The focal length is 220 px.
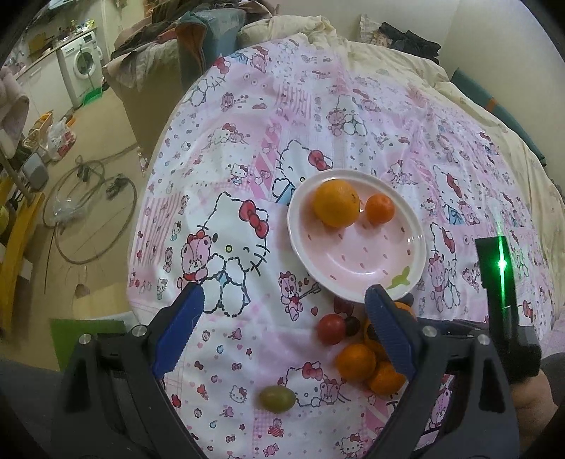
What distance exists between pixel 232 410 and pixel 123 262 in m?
0.769

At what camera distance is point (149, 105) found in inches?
21.93

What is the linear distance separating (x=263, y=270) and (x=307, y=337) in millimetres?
85

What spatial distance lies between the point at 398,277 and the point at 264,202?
19.6cm

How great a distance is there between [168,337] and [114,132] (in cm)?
156.6

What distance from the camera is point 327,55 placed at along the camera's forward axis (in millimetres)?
510

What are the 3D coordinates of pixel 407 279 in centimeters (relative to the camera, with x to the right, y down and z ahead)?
(15.5, 6.6, 23.6)

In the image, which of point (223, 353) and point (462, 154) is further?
point (462, 154)

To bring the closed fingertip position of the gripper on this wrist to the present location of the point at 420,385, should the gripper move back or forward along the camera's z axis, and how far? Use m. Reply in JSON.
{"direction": "back", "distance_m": 0.089}

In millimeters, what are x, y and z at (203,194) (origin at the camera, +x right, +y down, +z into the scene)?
(-100, -40, 256)

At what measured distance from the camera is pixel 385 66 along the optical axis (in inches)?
27.08

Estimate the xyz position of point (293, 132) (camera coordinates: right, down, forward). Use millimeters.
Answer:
(18, -163, 354)

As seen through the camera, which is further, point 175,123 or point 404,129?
point 404,129

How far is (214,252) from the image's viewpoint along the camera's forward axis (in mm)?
220

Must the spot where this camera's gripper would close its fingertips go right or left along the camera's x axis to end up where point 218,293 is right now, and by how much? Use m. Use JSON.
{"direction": "left", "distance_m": 0.064}

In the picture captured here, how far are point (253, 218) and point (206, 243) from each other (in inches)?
2.39

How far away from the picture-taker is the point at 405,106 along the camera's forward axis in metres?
0.486

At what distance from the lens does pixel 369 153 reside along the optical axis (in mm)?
347

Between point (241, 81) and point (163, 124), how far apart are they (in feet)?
1.488

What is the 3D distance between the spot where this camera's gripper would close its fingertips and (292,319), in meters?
0.097

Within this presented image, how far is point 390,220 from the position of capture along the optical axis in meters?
0.298

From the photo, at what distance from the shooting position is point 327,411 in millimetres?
159

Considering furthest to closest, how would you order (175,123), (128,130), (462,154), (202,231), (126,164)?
1. (128,130)
2. (126,164)
3. (462,154)
4. (175,123)
5. (202,231)

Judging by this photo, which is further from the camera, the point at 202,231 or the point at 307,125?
the point at 307,125

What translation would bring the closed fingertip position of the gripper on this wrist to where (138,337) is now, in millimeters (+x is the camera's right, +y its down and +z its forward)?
(-55, 7, -69)

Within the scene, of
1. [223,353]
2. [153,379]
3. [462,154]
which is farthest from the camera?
[462,154]

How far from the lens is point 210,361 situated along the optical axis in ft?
0.545
